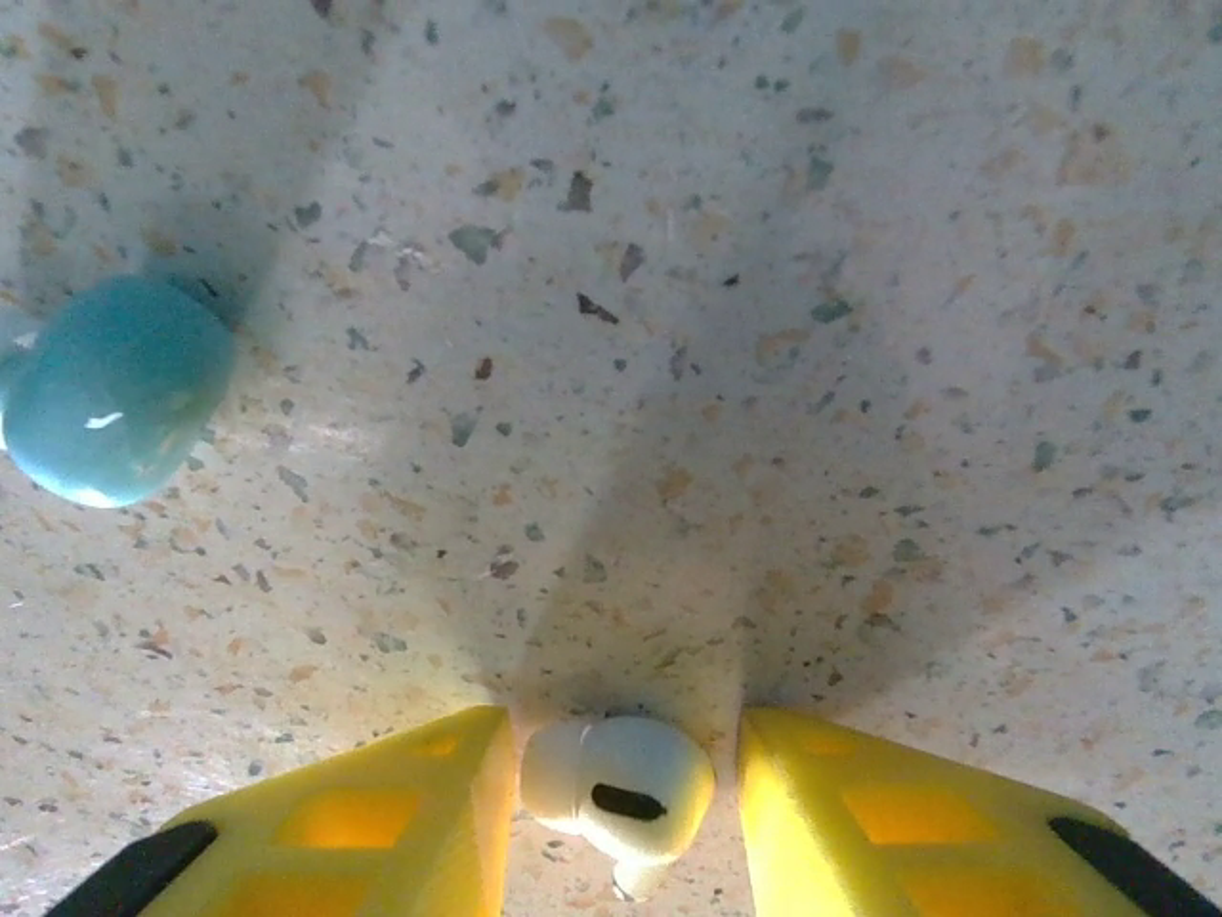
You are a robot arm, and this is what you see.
Compare the depth of the pale blue earbud at pixel (105, 392) and the white earbud at pixel (615, 774); which is closer to the camera?
(A) the pale blue earbud
(B) the white earbud

A

How much is the width of the white earbud at pixel (615, 774) in cm?

2.1 centimeters

